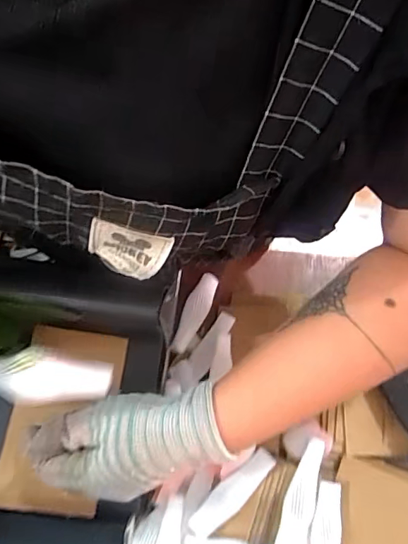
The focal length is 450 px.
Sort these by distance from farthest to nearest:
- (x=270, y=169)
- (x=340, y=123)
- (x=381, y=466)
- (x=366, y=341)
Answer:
(x=381, y=466), (x=366, y=341), (x=270, y=169), (x=340, y=123)

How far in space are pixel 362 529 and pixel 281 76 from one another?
14.59 inches

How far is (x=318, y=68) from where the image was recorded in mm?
179

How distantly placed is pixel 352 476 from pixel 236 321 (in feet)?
0.590

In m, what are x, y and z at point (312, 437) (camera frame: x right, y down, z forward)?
(0.096, 0.146, 0.401)

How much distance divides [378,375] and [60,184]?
21.5cm

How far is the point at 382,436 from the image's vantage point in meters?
0.407

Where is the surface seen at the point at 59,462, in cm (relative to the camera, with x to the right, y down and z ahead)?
(-9.7, 12.8, 31.1)

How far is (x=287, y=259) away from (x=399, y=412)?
0.668 feet

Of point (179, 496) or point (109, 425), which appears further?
point (179, 496)

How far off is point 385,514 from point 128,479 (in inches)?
8.96

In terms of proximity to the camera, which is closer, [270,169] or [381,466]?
[270,169]

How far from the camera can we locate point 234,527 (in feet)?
1.307

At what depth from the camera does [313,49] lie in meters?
0.173

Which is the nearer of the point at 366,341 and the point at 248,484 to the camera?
the point at 366,341

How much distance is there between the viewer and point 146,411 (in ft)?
0.953

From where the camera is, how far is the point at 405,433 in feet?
1.312

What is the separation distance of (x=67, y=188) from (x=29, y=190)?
2.3 cm

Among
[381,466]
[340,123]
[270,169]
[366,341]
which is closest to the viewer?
[340,123]

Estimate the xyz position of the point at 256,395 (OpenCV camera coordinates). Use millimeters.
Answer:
(33, 76, 281)

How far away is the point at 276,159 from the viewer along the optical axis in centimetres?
21.5

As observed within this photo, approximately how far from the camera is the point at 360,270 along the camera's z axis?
29.4cm

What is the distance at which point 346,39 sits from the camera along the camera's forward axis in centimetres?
16.8
